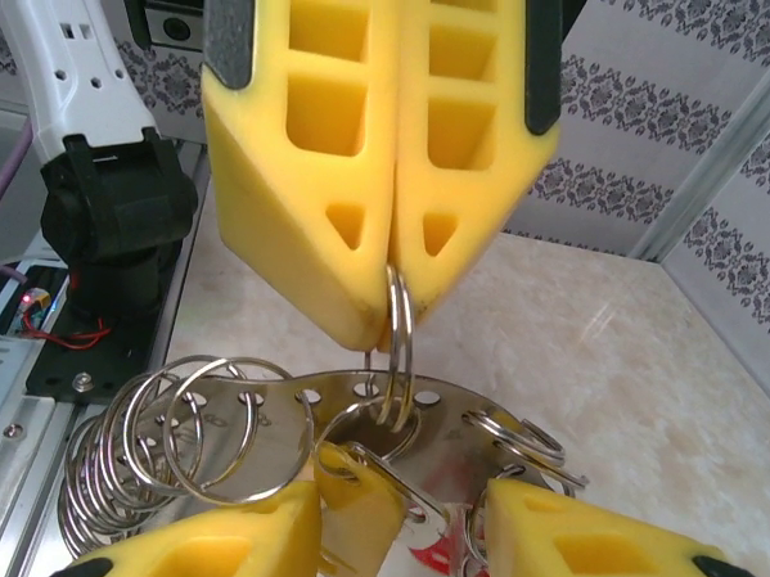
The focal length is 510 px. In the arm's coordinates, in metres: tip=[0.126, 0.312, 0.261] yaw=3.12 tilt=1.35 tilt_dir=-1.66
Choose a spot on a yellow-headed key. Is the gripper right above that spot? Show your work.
Yellow-headed key: at (360, 521)
Where the gripper would land: (383, 539)
Gap right in the image ≈ -0.004 m
Gap up in the image ≈ 0.004 m
Image right, in the arm's axes = (cos(yaw), sin(yaw)) = (cos(3.12), sin(3.12)) = (-1.000, 0.022)
Image up, in the arm's axes = (-sin(yaw), cos(yaw)) = (-0.022, -1.000)
Move = gap right · image right + gap up · image up = -0.004 · (-1.000, 0.022) + 0.004 · (-0.022, -1.000) = (0.004, -0.004) m
Target = tip + move = (0.126, 0.312) + (0.004, -0.004) = (0.130, 0.308) m
Distance to move = √(0.004² + (-0.004)²) = 0.006 m
Lined up (within 0.02 m)? 0.006 < 0.02, so yes
